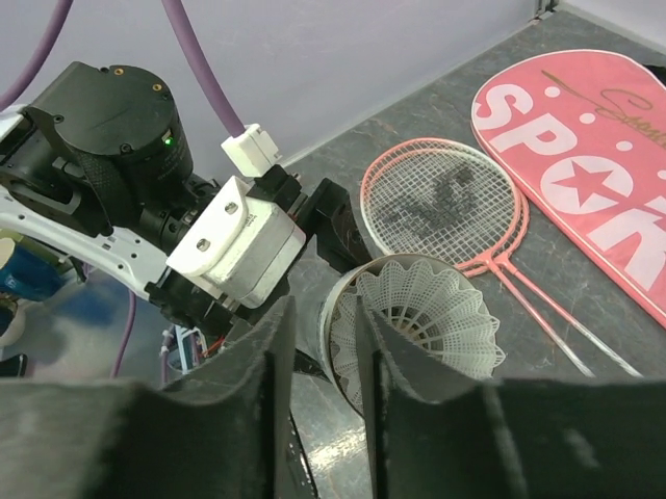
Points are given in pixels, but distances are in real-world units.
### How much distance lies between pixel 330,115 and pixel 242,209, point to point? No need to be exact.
66 centimetres.

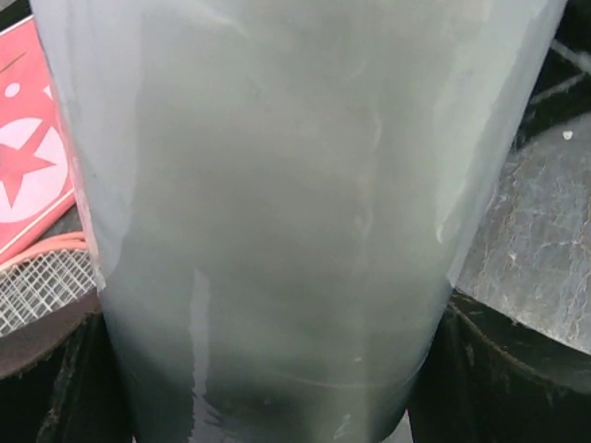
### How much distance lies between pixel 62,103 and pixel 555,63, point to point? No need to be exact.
26 centimetres.

